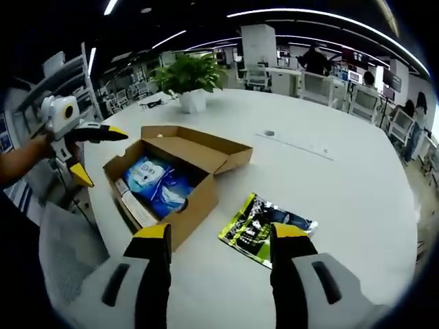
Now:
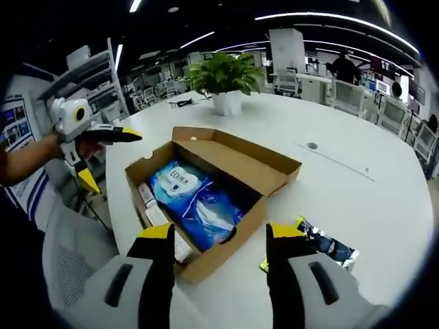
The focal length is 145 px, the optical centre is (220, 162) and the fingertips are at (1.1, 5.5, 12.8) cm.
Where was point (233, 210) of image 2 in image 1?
[189, 189]
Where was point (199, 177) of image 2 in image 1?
[163, 167]
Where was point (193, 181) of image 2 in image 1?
[159, 171]
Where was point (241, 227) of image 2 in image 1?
[192, 199]
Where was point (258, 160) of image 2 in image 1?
[212, 148]
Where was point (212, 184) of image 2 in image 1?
[174, 171]
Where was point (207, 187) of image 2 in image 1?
[170, 174]
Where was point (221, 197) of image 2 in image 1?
[181, 180]
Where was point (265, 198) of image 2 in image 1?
[212, 176]
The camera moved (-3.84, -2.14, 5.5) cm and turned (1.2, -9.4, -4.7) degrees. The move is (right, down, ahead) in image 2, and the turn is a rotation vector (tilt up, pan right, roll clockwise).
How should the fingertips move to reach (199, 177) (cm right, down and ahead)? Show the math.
In image 1: (163, 167)
Lens distortion: small
With the camera's turn undone = (163, 167) rotated by (-1.2, 9.4, 4.7) degrees = (189, 166)
Parallax in y = 166 - 177 = -11 px
Pixels from centre = 166 - 162 = 4 px
Depth = (focal length × move down - pixels from centre × move ahead) / parallax = (145 × (-2.14) - 4 × 5.5) / (-11) = (-310.3 - 22) / (-11) = -332.3 / (-11) = 30.2 cm
Right of the camera = (x - centre x) × depth / focal length = (199 - 220) × 30.2 / 145 = -4.4 cm
Down from the camera = (y - centre y) × depth / focal length = (177 - 162) × 30.2 / 145 = 3.1 cm
From the fingertips = (right, down, depth) - fingertips = (-4.4, 3.1, 30.2) - (1.1, 5.5, 12.8) = (-5.5, -2.4, 17.4) cm
Between the fingers? no
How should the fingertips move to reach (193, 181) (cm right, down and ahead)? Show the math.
In image 1: (159, 171)
Lens distortion: too large to triangulate
Depth by eye ≈ 29.8 cm
Right of the camera = (x - centre x) × depth / focal length = (193 - 220) × 29.8 / 145 = -5.5 cm
Down from the camera = (y - centre y) × depth / focal length = (181 - 162) × 29.8 / 145 = 3.9 cm
From the fingertips = (right, down, depth) - fingertips = (-5.5, 3.9, 29.8) - (1.1, 5.5, 12.8) = (-6.6, -1.6, 17.0) cm
Between the fingers? no
